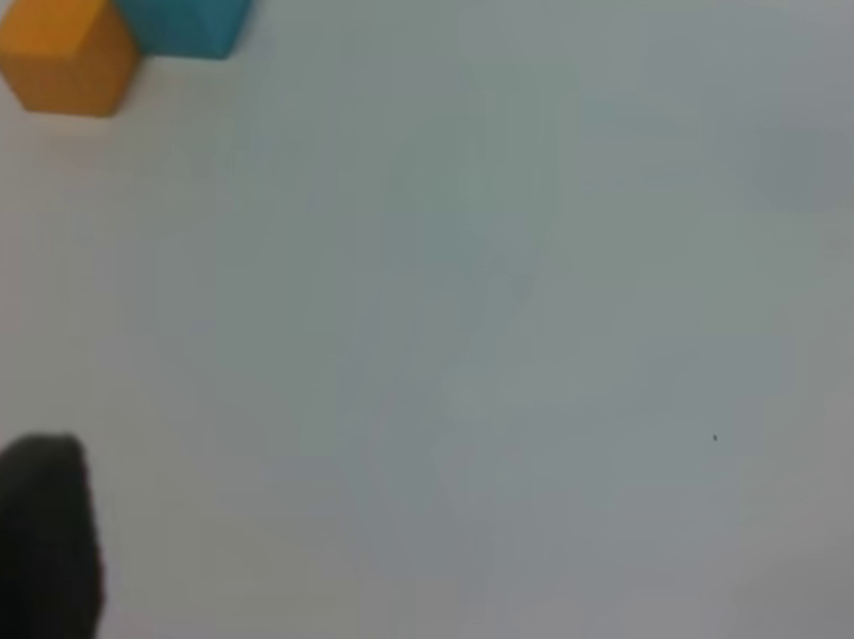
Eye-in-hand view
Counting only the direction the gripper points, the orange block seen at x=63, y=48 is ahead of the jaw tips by 324 mm.
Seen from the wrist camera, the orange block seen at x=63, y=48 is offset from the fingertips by 141 mm to the left.
